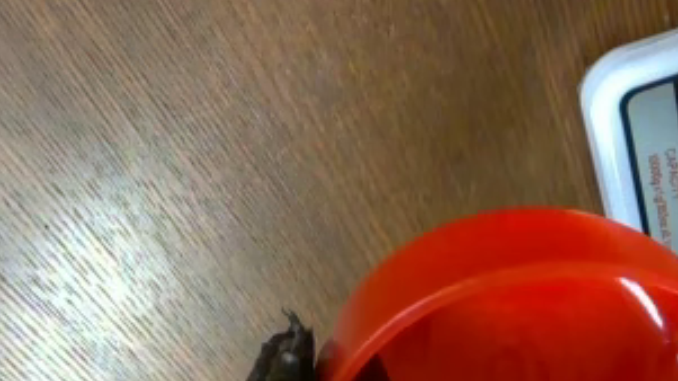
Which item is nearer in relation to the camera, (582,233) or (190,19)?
(582,233)

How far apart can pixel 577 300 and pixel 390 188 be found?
0.353ft

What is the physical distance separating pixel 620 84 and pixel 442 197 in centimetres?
5.9

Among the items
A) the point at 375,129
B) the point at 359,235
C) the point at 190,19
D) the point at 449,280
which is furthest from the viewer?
the point at 359,235

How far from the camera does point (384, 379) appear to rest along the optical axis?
0.269ft

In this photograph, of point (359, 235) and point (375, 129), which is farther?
point (359, 235)

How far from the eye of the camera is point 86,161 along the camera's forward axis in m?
0.19

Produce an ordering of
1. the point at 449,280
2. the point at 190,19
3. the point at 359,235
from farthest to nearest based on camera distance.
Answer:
the point at 359,235 > the point at 190,19 > the point at 449,280

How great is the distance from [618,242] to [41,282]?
0.17 meters

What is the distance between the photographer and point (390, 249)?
0.729 ft

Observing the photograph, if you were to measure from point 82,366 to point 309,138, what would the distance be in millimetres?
103

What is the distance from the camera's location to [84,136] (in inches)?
7.16

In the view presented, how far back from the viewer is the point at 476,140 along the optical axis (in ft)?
0.67

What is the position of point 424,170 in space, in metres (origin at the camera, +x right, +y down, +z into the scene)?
(0.024, -0.006, 0.207)

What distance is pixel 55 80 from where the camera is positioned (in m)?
0.17

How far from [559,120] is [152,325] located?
133 mm

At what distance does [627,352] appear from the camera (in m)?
0.11

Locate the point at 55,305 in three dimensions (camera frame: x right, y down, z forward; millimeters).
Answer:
(-81, 32, 212)

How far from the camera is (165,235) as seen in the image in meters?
0.20

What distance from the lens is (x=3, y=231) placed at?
19.4 centimetres

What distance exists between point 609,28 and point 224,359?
0.497ft

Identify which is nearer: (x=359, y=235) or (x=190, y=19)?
(x=190, y=19)

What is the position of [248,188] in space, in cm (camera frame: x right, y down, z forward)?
(-2.4, -0.1, 20.0)
